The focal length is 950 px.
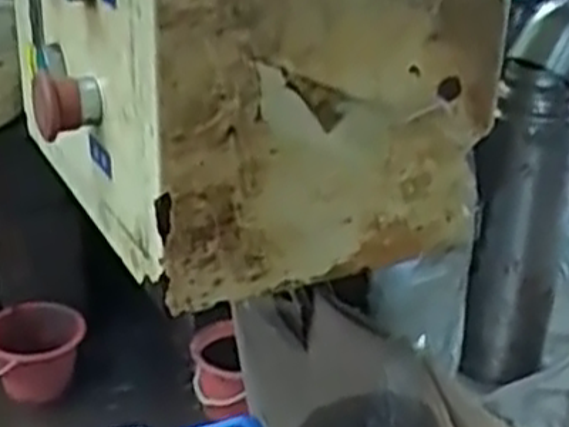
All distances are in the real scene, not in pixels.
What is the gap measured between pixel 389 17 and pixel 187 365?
1690mm

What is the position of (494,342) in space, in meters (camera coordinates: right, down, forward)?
(0.147, 0.090, 0.668)

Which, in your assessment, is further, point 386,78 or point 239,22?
point 386,78

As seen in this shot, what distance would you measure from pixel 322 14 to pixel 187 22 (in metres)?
0.073

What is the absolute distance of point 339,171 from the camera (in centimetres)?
50.1

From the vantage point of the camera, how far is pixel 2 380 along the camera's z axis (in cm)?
205.5

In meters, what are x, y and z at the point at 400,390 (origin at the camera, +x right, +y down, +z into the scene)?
(0.076, 0.116, 0.626)

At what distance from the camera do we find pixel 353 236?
1.723ft

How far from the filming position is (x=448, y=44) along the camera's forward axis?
1.652 feet

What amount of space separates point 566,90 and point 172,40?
0.290 m

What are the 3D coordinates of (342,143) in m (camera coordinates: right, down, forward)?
(0.030, -0.036, 0.495)

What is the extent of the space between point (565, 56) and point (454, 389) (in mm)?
221

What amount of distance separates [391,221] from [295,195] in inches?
2.80

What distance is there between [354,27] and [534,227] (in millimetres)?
233

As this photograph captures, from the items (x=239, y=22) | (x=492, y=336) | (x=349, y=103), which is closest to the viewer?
(x=239, y=22)

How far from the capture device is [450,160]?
537mm

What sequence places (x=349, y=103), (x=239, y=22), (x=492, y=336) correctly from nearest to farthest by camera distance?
(x=239, y=22) < (x=349, y=103) < (x=492, y=336)

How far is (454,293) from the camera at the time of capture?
1.888ft

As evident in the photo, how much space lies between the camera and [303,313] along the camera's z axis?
2.232 ft

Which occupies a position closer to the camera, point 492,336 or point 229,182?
point 229,182

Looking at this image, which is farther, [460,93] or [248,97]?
[460,93]

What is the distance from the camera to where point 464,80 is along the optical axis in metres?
0.517

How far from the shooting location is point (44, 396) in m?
2.088
